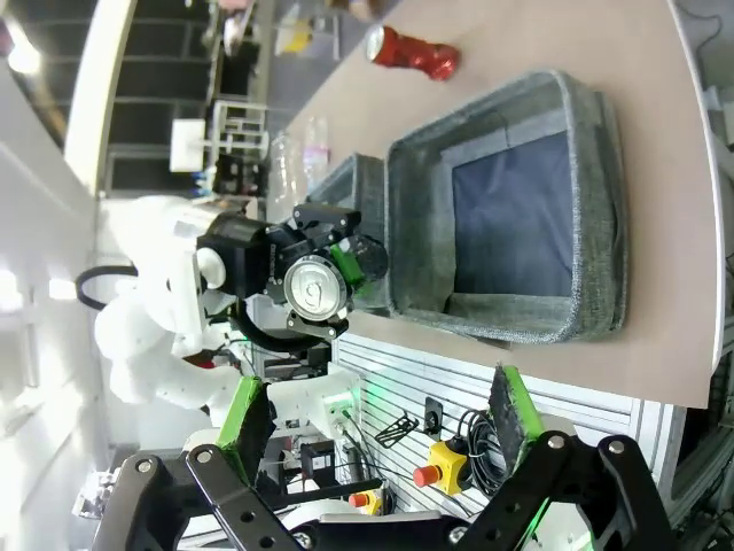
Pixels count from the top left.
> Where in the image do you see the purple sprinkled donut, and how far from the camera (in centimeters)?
I don't see any purple sprinkled donut in this image.
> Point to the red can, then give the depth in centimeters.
412,52, 47.3 centimetres
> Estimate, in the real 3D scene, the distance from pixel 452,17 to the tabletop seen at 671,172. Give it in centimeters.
around 39.8 centimetres
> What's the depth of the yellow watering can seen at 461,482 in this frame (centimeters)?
I can't answer that: there isn't a yellow watering can in the photo.
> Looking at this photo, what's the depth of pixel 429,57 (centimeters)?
around 49.1 centimetres
